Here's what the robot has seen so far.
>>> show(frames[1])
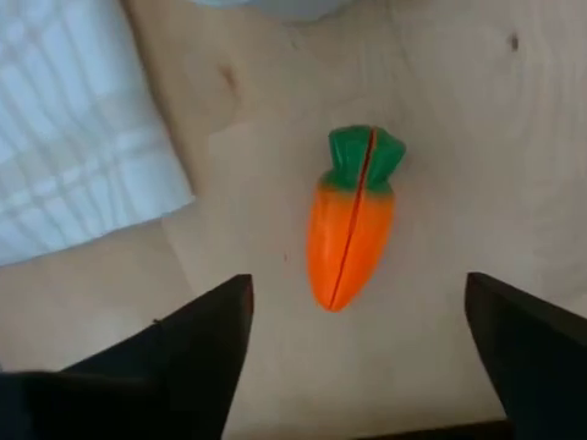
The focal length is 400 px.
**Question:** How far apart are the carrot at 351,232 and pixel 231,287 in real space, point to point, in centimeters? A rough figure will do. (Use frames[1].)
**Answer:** 8

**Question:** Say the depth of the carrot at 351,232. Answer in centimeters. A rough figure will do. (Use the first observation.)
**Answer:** 16

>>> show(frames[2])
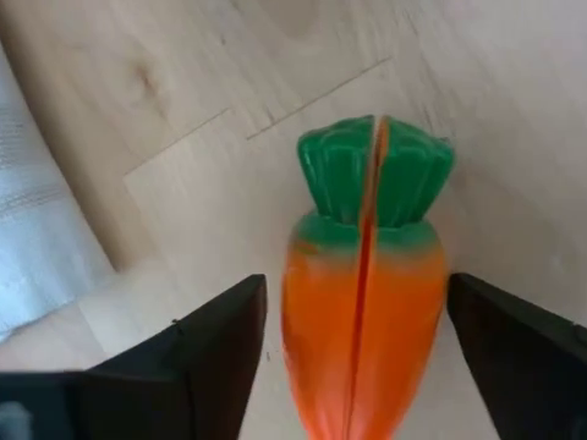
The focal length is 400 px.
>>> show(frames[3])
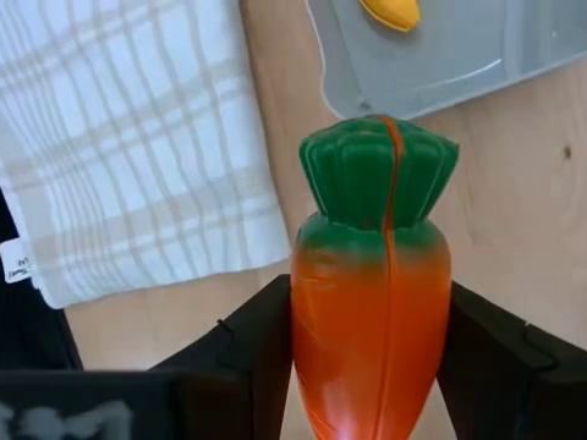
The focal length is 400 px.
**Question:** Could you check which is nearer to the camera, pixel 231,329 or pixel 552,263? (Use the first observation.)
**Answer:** pixel 231,329

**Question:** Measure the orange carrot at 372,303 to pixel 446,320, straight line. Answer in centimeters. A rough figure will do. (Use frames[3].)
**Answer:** 2

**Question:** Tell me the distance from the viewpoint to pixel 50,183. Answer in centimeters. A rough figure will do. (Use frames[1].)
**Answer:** 23

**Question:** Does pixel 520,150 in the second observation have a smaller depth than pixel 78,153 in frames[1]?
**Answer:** yep

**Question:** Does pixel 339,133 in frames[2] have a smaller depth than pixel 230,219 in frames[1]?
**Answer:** yep

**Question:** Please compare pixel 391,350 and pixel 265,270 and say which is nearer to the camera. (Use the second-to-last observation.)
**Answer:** pixel 391,350

